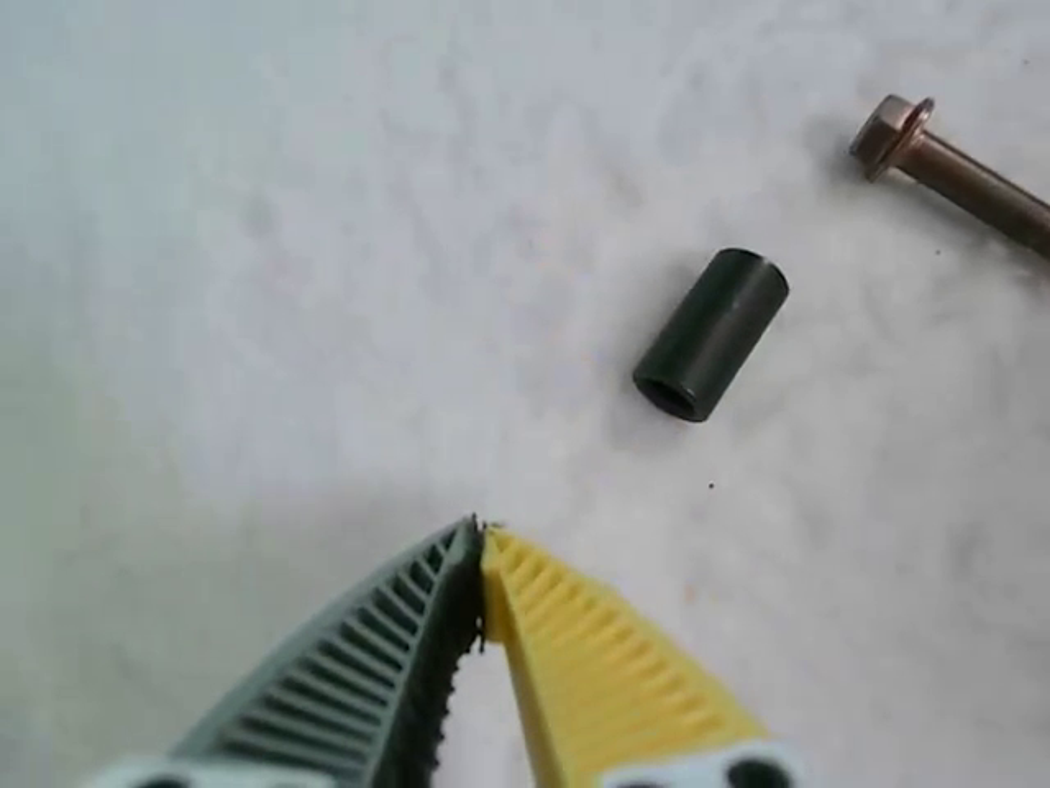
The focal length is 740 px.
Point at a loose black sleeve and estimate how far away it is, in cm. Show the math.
Position in the image: (711, 334)
Edge pixels: (661, 407), (761, 257)
Size in pixels = √((761 − 661)² + (407 − 257)²) = 180 px
Actual size ≈ 3.9 cm
Distance = focal length × actual size ÷ size in pixels = 740 × 3.9 ÷ 180 = 16.0 cm
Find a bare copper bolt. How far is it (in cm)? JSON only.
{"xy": [960, 164], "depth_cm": 17.3}
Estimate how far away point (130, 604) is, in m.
0.155
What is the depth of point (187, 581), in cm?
15.7
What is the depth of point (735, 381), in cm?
16.8
